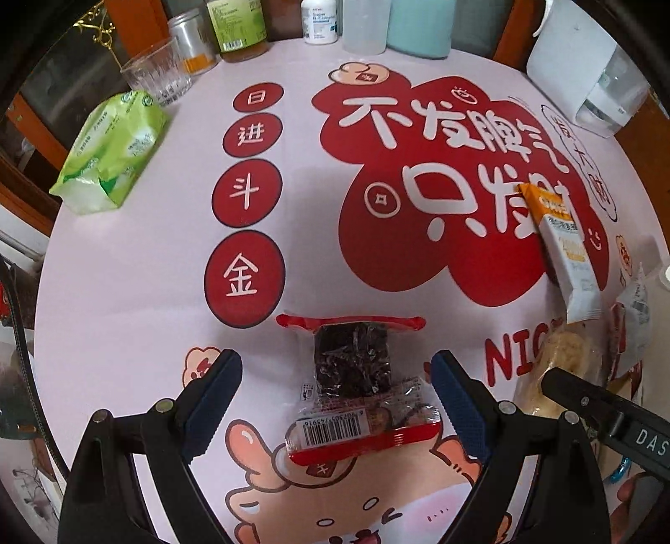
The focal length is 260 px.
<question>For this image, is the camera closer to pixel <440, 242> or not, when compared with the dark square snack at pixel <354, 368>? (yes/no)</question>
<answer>no</answer>
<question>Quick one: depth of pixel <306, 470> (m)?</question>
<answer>0.120</answer>
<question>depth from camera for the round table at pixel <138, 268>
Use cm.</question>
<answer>15.6</answer>
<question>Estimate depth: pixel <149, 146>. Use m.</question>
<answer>0.182</answer>
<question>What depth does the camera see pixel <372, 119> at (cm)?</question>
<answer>19.4</answer>
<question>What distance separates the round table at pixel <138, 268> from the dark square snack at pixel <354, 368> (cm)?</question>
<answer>17.1</answer>
